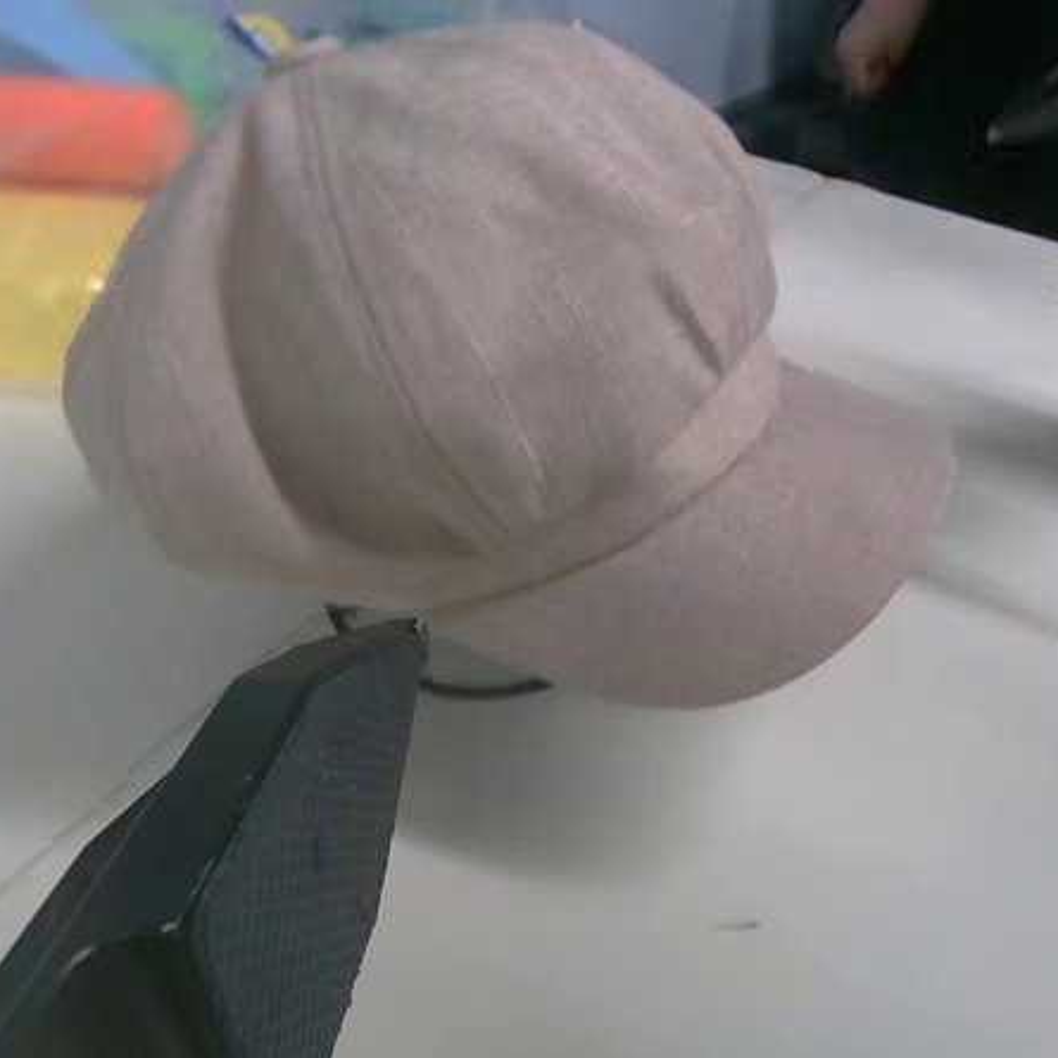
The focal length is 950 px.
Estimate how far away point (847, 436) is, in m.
0.23
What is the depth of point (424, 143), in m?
0.18
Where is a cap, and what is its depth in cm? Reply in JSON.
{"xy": [426, 350], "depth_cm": 17.4}
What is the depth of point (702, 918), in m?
0.27
